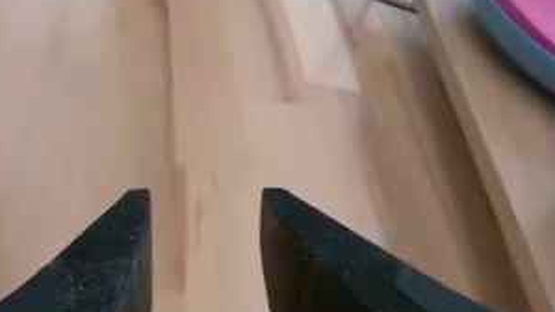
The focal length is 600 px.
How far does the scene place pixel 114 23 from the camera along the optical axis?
36.4 centimetres

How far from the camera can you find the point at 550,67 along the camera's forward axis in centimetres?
37.6

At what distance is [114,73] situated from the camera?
0.334m

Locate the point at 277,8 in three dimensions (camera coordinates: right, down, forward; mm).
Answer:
(-1, -110, 454)

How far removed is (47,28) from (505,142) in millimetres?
267

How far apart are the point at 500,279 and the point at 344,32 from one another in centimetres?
20.6

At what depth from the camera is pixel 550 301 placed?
11.44 inches

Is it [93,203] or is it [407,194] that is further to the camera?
[407,194]

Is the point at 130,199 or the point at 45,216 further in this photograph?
the point at 45,216

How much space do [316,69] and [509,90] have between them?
0.384 feet

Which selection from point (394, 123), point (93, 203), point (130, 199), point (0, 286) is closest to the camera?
point (130, 199)

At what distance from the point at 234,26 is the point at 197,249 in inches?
7.36

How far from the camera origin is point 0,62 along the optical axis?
0.994 ft

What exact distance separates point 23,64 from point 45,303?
0.915 ft

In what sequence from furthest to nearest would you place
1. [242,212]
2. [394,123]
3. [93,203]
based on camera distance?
[394,123] > [242,212] > [93,203]

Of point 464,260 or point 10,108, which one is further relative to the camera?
point 464,260

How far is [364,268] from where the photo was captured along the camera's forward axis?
79mm

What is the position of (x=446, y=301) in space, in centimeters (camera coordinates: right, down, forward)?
(1.8, 1.6, 7.2)

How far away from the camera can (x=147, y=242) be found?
3.42 inches

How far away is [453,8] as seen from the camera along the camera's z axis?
1.499 ft

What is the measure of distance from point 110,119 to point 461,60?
228mm

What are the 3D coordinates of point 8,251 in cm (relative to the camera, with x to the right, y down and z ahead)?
(-11.2, 4.1, 23.9)

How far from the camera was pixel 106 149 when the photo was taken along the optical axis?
0.971 feet
